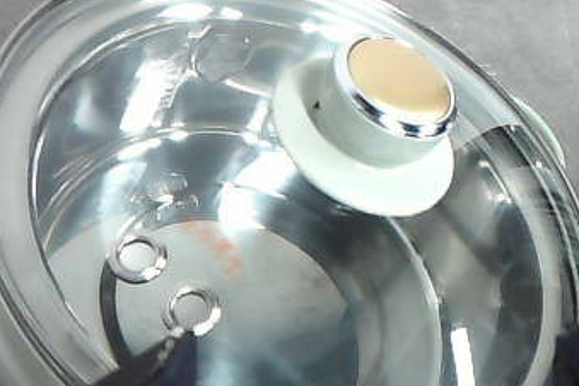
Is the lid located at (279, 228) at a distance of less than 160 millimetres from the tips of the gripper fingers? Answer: no
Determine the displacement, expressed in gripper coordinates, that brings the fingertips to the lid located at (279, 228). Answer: left 54 millimetres, then down 91 millimetres, then forward 271 millimetres
